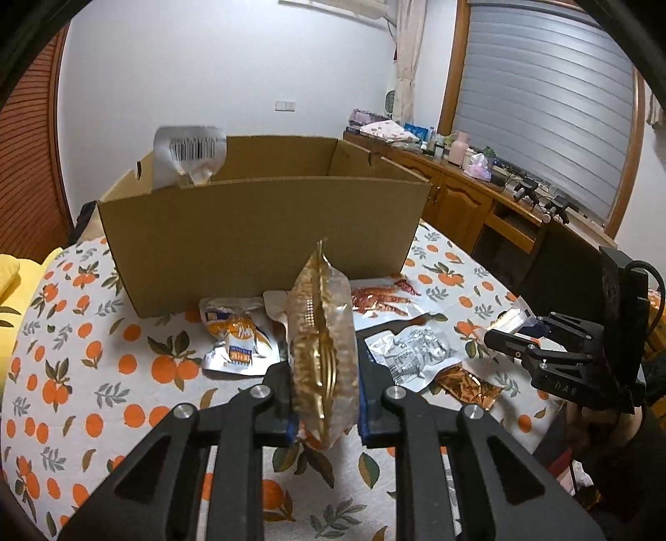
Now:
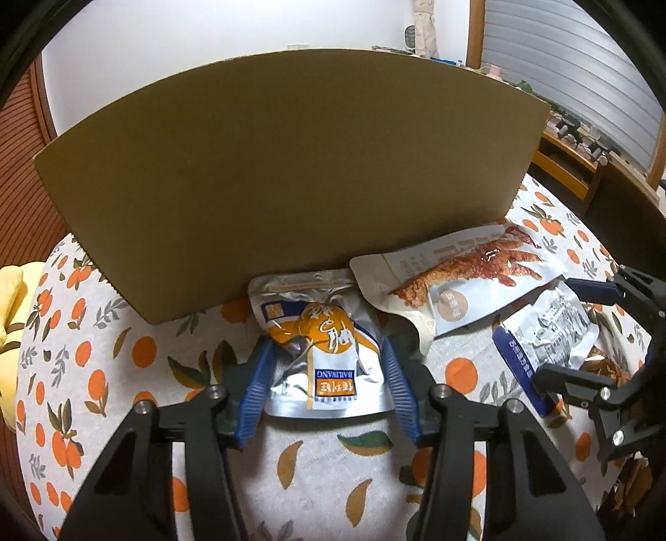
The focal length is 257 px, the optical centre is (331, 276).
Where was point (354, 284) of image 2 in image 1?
[262, 306]
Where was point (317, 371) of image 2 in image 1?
[230, 347]
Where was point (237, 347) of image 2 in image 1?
[190, 335]
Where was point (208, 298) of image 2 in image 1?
[178, 305]
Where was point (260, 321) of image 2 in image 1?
[204, 321]
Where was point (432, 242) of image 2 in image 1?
hidden
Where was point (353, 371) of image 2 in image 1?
[251, 351]
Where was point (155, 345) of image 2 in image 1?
[140, 329]
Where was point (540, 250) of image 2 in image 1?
[416, 296]
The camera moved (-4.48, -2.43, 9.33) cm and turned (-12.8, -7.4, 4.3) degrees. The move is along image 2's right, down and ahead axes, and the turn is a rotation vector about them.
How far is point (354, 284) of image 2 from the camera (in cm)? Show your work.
In image 1: (262, 306)
Lens distortion: small
With the camera's turn undone = (262, 306) rotated by (12.8, 7.4, -4.3) degrees = (297, 252)
Parallax in x = 297 - 354 = -57 px
Pixels from centre = 297 - 331 = -34 px
Depth = (focal length * move right - pixels from centre * move ahead) / parallax = (257 * (-4.48) - (-34) * 9.33) / (-57) = (-1151.36 - (-317.22)) / (-57) = -834.14 / (-57) = 14.6 cm
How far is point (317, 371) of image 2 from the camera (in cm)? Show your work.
In image 1: (230, 347)
Lens distortion: too large to triangulate
Depth: about 10.5 cm
